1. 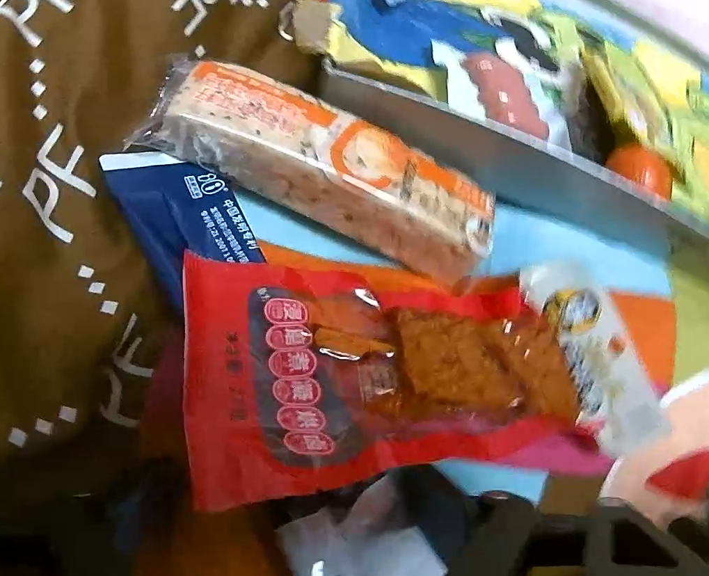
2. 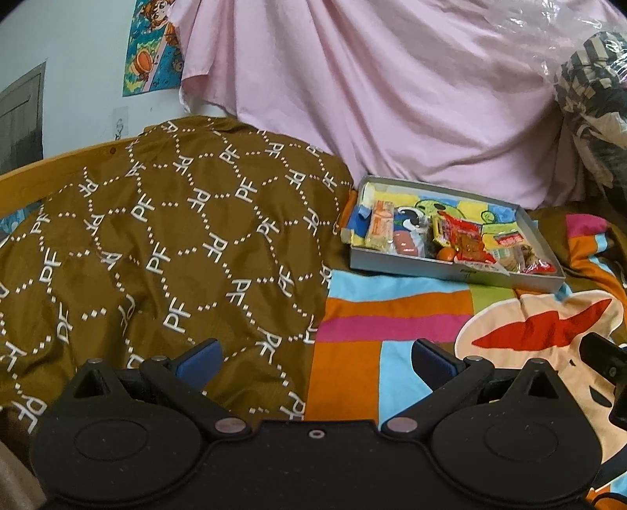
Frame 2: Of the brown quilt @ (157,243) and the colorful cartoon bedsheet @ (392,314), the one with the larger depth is the colorful cartoon bedsheet.
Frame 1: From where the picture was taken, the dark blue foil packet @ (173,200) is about 17 centimeters away.
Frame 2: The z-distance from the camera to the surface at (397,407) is 27 centimeters.
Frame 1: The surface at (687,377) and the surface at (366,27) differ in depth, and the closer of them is the surface at (687,377).
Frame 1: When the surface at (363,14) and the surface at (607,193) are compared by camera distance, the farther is the surface at (363,14).
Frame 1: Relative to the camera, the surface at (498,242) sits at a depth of 21 centimeters.
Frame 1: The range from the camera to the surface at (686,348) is 20 centimeters.
